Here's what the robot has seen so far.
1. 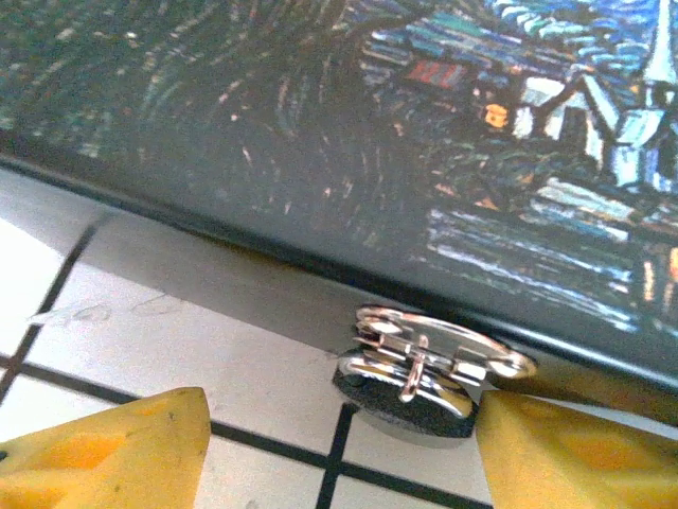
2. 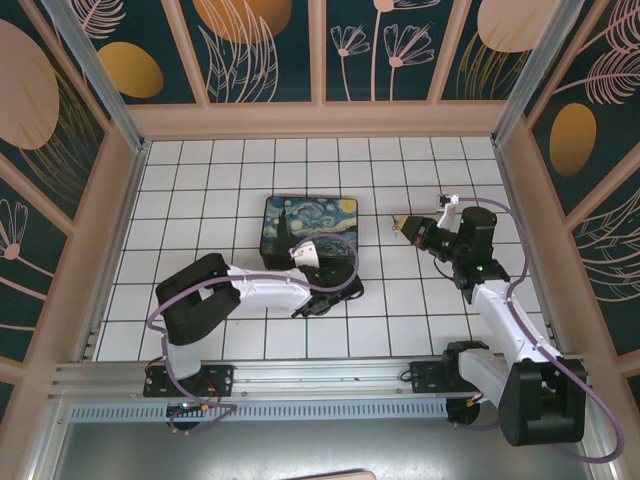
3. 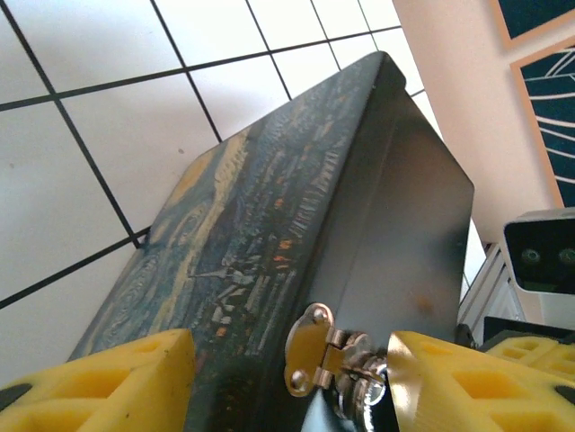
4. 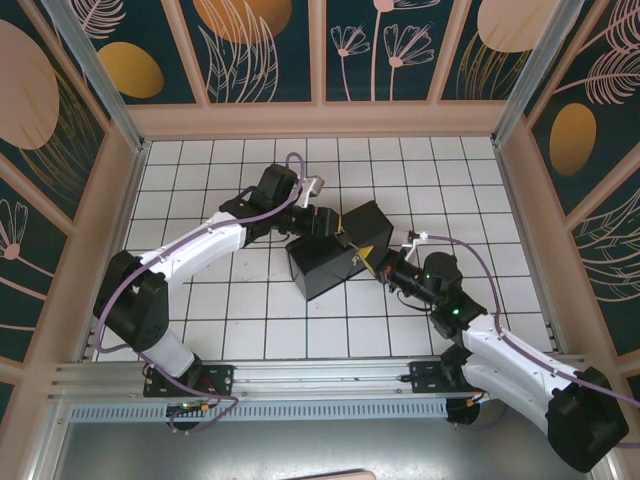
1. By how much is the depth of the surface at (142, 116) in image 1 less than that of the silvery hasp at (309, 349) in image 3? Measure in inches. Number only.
0.9
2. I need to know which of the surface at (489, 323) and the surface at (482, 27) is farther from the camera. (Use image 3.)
surface at (482, 27)
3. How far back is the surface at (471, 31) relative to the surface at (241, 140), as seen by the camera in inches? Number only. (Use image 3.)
13.2
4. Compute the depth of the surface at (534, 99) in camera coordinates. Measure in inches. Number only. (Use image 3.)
20.5
